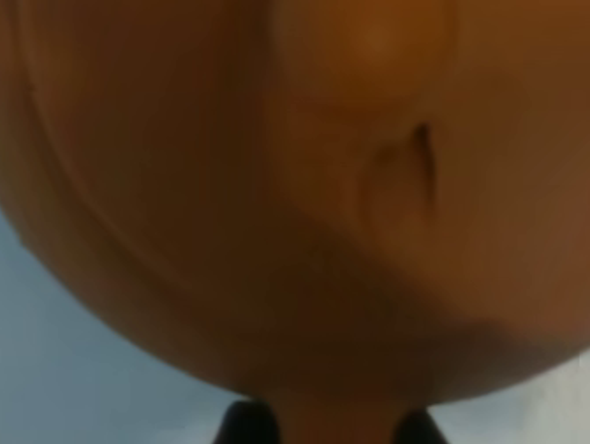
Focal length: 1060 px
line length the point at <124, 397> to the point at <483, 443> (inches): 2
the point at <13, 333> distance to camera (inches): 7
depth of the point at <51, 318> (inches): 7
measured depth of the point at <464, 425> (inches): 7
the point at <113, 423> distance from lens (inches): 7
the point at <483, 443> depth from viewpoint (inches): 7
